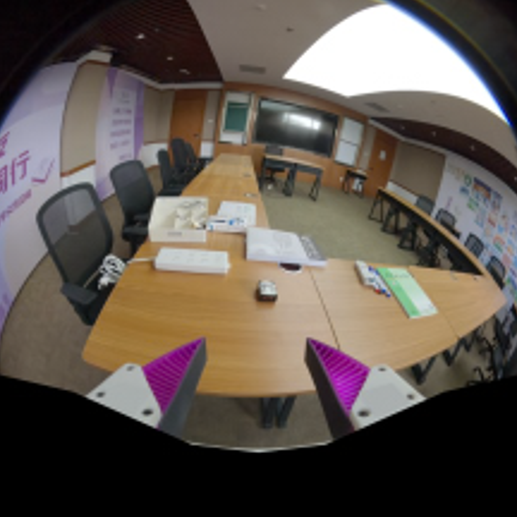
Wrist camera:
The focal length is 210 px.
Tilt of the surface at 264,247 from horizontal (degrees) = 1
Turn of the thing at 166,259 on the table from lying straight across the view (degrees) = 6
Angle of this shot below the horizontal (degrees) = 33
